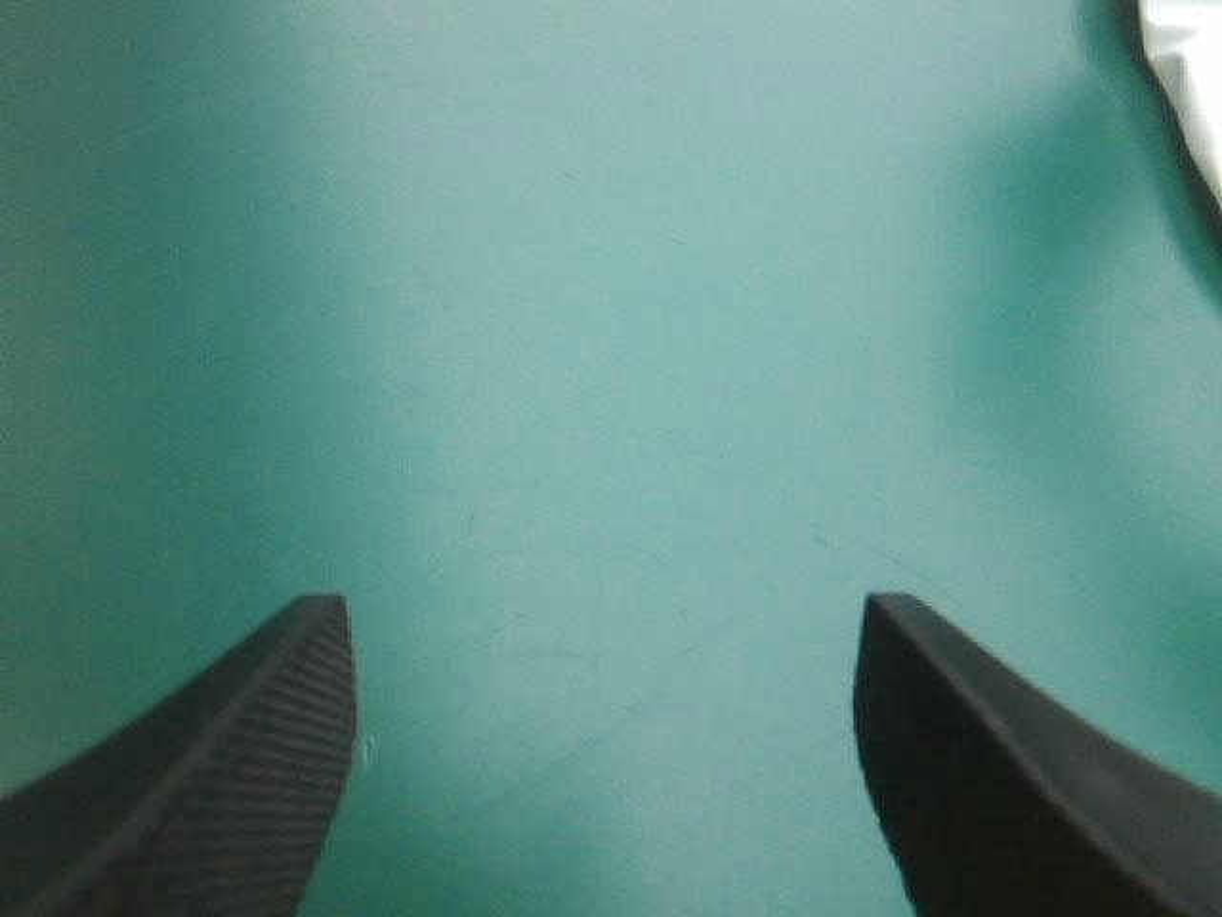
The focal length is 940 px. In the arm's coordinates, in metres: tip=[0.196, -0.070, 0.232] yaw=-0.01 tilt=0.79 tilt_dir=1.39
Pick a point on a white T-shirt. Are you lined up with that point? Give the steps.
White T-shirt: pixel (1186, 75)
Where the gripper would land if lowered straight down: (517, 754)
Error right in the image ≈ 0.282 m
Error up in the image ≈ 0.271 m
Image right, in the arm's axes = (cos(yaw), sin(yaw)) = (cos(-0.01), sin(-0.01)) = (1.000, -0.010)
Image up, in the arm's axes = (-sin(yaw), cos(yaw)) = (0.010, 1.000)
Move = error right × image right + error up × image up = 0.282 × (1.000, -0.010) + 0.271 × (0.010, 1.000) = (0.285, 0.268) m
Goal = tip + move = (0.196, -0.070) + (0.285, 0.268) = (0.481, 0.198) m
Distance to move = √(0.285² + 0.268²) = 0.391 m
Lined up (within 0.02 m)? 0.391 ≥ 0.02, so no
